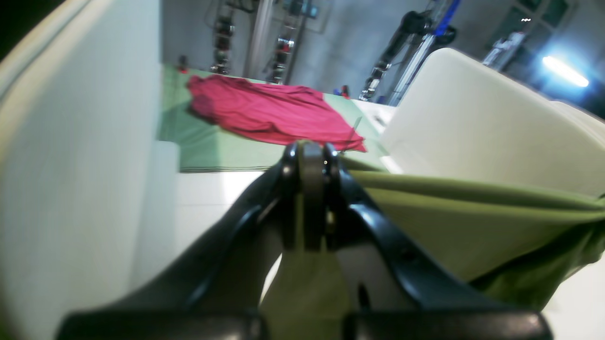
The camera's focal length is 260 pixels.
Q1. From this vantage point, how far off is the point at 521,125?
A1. Roughly 27.8 inches from the viewpoint.

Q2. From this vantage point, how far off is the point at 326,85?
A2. Roughly 99.0 inches from the viewpoint.

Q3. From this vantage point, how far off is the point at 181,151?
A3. Roughly 29.4 inches from the viewpoint.

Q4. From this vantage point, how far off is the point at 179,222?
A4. Roughly 22.6 inches from the viewpoint.

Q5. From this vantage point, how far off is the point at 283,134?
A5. Roughly 38.3 inches from the viewpoint.

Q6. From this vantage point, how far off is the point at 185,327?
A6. Roughly 1.4 inches from the viewpoint.

